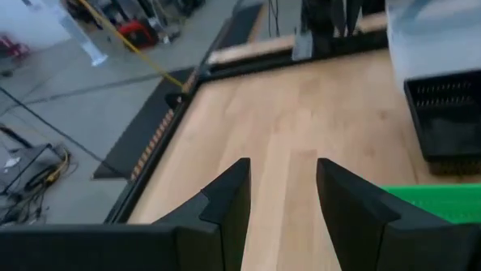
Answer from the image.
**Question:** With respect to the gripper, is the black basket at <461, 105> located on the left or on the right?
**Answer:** right

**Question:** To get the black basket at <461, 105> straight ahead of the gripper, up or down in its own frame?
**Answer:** down

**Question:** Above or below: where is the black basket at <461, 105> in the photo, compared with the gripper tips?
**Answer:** above

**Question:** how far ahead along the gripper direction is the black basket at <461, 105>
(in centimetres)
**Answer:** 29.6

